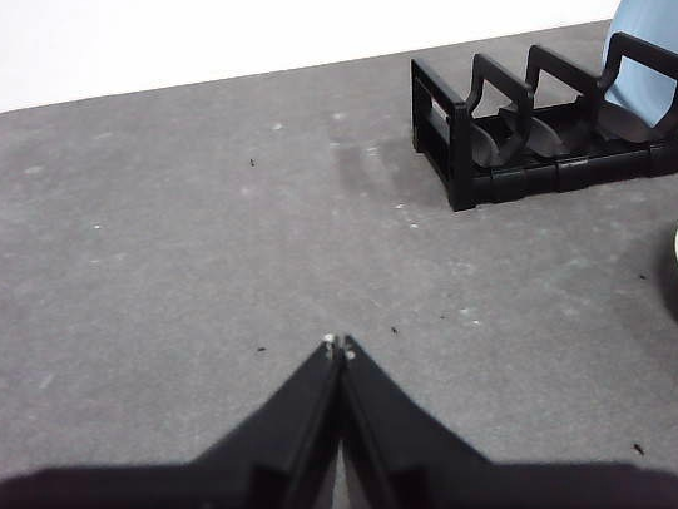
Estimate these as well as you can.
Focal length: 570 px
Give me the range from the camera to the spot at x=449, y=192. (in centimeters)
41.7 cm
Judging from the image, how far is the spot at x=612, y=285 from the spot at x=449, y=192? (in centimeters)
13.4 cm
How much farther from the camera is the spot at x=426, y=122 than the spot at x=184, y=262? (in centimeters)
7.5 cm
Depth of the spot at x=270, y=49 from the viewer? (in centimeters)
73.3 cm
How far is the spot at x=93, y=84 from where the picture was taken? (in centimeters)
72.0 cm
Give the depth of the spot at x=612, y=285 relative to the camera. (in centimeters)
32.5 cm
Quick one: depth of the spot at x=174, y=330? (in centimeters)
33.3 cm
